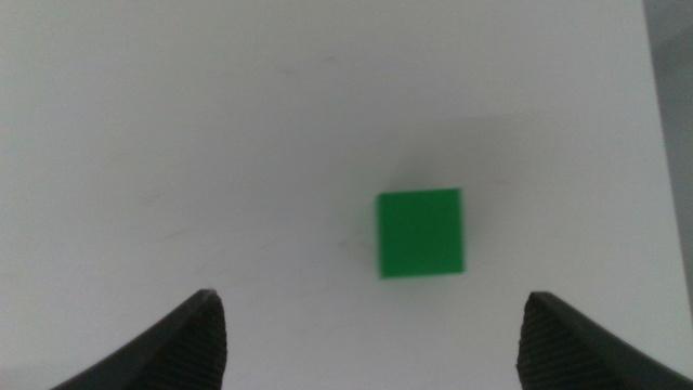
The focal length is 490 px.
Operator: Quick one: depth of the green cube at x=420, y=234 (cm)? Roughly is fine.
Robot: The range from the camera to the green cube at x=420, y=234 is 32 centimeters.
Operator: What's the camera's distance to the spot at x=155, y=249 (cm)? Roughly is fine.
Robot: The estimated depth of the spot at x=155, y=249 from the camera is 34 centimeters.
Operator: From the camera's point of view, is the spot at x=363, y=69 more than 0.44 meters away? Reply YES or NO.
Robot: NO.
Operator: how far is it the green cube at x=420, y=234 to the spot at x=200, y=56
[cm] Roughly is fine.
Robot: The estimated distance from the spot at x=200, y=56 to the green cube at x=420, y=234 is 20 centimeters.
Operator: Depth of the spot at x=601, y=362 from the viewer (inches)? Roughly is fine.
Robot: In this image, the depth of the spot at x=601, y=362 is roughly 3 inches.
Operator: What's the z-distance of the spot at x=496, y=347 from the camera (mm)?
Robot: The estimated depth of the spot at x=496, y=347 from the camera is 333 millimeters.
